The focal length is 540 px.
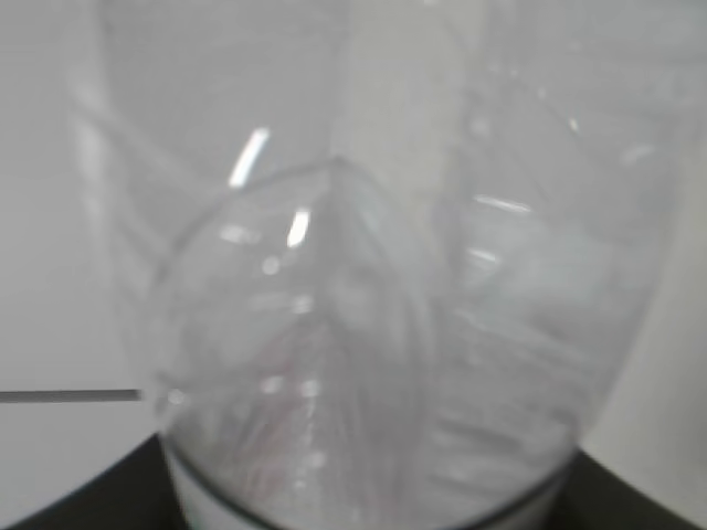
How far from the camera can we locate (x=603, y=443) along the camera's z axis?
0.962 ft

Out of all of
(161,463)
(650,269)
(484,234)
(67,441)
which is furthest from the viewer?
(67,441)

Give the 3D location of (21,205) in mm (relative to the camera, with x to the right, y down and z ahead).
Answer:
(-218, -27, 360)

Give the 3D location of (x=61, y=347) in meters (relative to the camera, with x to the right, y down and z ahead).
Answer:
(-0.195, 0.067, 0.365)

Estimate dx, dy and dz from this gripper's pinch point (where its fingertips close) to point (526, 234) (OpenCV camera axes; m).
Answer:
(0.097, -0.043, 0.195)

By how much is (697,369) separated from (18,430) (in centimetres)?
39.7

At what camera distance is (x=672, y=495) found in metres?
0.24

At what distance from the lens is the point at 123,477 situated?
0.07 meters

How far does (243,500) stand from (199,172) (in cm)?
28.9

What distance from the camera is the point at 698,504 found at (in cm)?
22.6

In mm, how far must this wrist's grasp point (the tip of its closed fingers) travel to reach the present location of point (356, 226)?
227

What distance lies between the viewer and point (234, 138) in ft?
1.15

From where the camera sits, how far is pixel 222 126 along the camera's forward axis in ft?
1.14

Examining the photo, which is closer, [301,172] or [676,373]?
[676,373]

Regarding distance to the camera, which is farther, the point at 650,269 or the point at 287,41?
the point at 287,41

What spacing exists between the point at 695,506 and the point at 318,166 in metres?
0.27

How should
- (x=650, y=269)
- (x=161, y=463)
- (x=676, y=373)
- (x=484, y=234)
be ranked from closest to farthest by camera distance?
(x=161, y=463), (x=676, y=373), (x=650, y=269), (x=484, y=234)

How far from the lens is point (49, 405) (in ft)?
1.20

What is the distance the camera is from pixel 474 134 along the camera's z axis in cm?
35.2

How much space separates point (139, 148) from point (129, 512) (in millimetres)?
315

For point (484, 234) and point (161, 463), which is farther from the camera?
point (484, 234)

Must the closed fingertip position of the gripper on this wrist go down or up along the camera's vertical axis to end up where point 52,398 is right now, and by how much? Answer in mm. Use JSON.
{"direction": "down", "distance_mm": 67}

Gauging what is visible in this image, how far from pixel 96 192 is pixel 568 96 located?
308 millimetres

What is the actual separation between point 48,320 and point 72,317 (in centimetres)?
1.5

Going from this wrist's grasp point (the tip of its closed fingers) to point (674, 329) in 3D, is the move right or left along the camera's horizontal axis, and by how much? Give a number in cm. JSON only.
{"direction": "right", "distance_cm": 13.9}

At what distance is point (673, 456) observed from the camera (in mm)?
243

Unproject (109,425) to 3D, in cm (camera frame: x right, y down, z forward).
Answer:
(-16.4, 12.1, 37.0)
